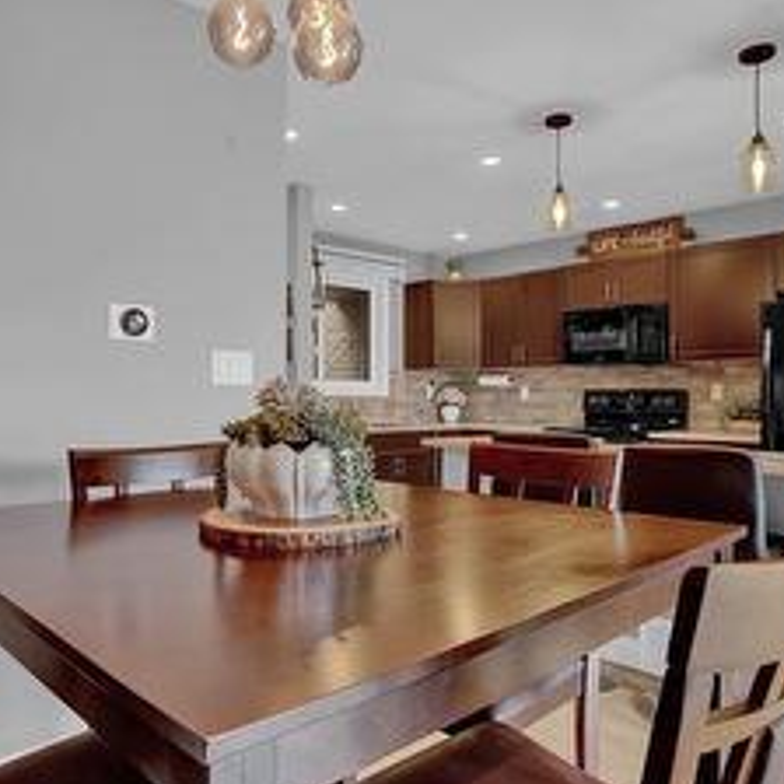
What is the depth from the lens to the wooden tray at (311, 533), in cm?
118.2
